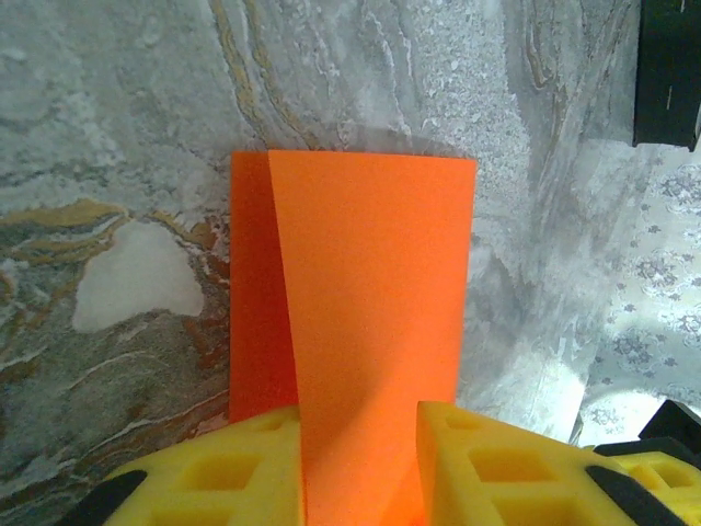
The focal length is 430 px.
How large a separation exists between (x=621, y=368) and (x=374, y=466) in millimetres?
636

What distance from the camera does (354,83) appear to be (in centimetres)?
9.5

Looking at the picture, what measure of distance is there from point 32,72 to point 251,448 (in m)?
0.06

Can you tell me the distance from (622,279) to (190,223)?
2.228 ft

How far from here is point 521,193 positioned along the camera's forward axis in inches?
7.58

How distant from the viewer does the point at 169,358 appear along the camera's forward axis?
0.08m

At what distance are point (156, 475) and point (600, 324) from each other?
0.55 meters

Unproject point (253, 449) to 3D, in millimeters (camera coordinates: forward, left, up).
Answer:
(70, 17, -31)

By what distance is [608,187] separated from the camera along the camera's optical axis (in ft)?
1.10

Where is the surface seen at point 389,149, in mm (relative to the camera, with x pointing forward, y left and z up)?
(111, -9, 29)

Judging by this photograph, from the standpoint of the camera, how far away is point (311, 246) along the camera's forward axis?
3.36 inches

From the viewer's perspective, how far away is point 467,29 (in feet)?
0.41

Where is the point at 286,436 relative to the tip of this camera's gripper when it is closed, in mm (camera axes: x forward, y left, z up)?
(-19, 13, 5)

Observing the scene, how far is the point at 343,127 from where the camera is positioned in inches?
3.79

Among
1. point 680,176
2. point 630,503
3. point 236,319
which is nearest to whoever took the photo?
point 630,503

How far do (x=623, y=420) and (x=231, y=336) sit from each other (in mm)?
708

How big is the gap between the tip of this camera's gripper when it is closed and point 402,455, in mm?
47

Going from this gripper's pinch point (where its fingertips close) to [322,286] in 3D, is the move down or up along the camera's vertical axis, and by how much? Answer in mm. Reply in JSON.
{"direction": "up", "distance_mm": 30}

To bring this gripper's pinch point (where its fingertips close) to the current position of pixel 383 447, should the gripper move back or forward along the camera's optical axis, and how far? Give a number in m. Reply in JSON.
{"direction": "forward", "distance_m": 0.027}

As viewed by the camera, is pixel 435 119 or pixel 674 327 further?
pixel 674 327

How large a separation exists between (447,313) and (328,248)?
74mm

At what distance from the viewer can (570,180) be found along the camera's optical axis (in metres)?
0.25

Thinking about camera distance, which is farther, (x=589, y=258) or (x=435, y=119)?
(x=589, y=258)

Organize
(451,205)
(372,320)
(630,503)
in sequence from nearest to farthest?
1. (630,503)
2. (372,320)
3. (451,205)

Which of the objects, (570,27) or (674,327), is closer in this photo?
(570,27)

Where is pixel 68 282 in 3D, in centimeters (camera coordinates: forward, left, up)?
(6.2, 4.2, -0.3)

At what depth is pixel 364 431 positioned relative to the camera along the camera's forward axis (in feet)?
0.36
